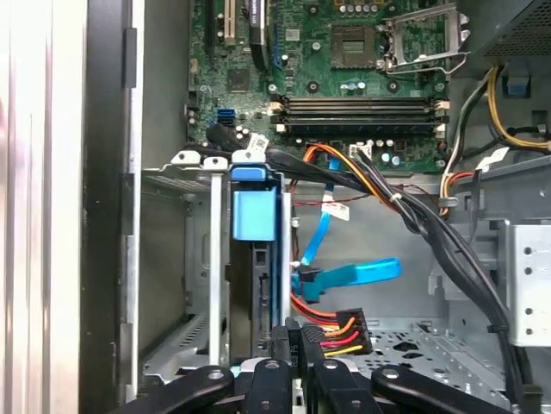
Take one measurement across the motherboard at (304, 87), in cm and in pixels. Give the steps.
True size ~ 24.1 cm
Edges: (189, 87), (446, 87)
Size in pixels = 446 - 189 = 257 px
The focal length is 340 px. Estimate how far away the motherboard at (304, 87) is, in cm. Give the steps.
Depth = focal length * true size / size in pixels = 340 * 24.1 / 257 = 31.9 cm
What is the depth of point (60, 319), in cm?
34.9
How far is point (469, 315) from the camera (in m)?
0.281
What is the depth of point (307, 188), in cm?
33.1
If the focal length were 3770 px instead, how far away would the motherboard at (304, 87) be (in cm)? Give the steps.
Depth = focal length * true size / size in pixels = 3770 * 24.1 / 257 = 353.5 cm
